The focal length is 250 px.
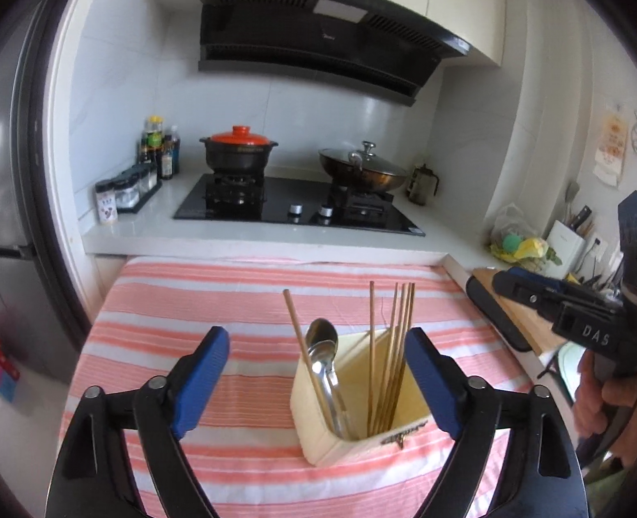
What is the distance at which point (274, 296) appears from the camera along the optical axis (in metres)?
0.498

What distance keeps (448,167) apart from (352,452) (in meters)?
1.127

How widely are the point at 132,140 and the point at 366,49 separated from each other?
90.1 cm

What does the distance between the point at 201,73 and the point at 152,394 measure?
1116mm

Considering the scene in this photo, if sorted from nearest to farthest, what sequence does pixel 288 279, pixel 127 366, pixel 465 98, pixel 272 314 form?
pixel 127 366 → pixel 272 314 → pixel 288 279 → pixel 465 98

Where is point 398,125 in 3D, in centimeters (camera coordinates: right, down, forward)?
(38.0, -63.0, 103.6)

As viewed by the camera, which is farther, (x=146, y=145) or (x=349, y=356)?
(x=146, y=145)

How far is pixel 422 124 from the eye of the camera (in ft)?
3.443

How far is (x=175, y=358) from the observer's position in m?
0.325

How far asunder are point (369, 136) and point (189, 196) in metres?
0.804

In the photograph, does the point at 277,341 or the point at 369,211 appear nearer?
the point at 277,341

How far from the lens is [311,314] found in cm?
47.7

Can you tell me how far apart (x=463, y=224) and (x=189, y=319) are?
39.20 inches

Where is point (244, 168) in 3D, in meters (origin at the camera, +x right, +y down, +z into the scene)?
(-0.221, -0.270, 0.704)

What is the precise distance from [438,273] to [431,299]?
0.511 feet

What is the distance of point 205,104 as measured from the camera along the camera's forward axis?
2.673 feet

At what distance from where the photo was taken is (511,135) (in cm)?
62.7

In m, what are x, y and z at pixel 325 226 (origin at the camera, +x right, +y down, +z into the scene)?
(0.018, -0.088, 0.689)

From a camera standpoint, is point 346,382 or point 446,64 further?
point 446,64

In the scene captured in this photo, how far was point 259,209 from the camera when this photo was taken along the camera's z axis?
27.66 inches

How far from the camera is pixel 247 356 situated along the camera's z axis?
0.366 meters

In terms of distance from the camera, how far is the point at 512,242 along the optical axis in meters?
0.704

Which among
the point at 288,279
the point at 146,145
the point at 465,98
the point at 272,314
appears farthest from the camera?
the point at 465,98
